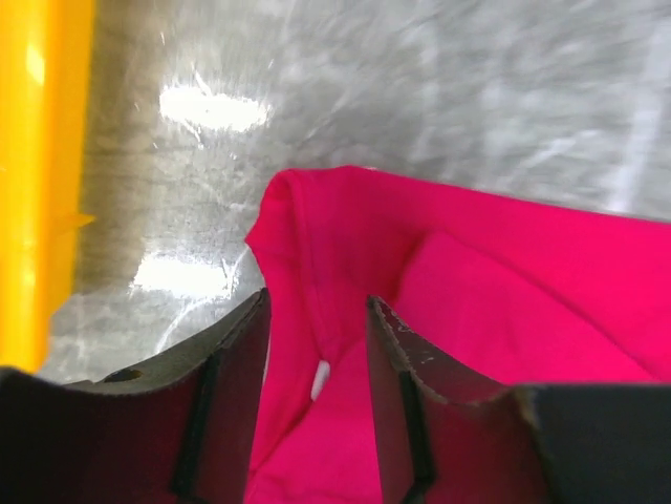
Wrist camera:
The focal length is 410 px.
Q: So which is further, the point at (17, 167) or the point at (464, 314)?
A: point at (464, 314)
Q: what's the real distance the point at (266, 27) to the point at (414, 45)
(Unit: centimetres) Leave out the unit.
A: 7.0
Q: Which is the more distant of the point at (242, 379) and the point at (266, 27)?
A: point at (266, 27)
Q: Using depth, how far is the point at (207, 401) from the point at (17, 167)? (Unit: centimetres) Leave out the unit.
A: 10.8
